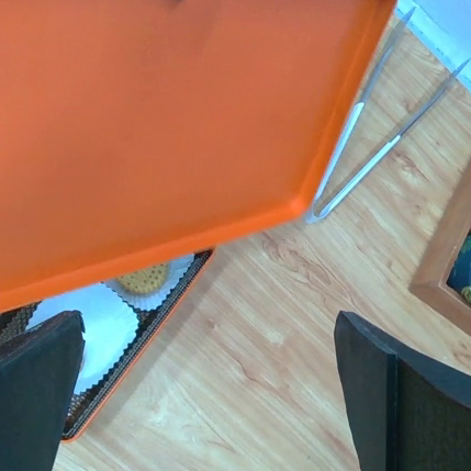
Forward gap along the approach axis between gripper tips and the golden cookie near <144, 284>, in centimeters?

17.4 cm

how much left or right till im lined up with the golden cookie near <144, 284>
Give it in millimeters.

Left: 68 mm

